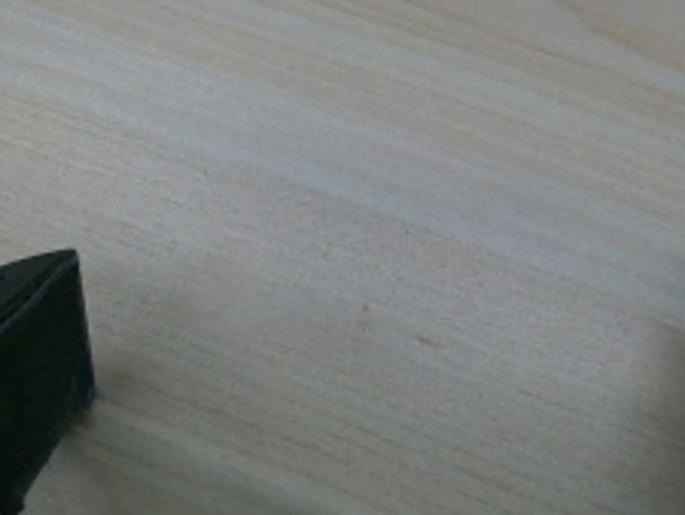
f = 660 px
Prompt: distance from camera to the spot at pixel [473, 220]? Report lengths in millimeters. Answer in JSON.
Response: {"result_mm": 110}

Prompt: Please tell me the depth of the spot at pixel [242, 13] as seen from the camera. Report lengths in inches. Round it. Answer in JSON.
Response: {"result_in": 5}

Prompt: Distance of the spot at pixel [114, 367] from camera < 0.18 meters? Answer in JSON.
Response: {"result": true}

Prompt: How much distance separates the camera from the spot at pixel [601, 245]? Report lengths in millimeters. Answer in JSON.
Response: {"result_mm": 108}

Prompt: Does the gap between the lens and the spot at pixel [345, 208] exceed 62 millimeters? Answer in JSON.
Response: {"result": true}

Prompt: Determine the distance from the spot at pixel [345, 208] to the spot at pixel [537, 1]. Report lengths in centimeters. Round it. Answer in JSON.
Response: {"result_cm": 6}

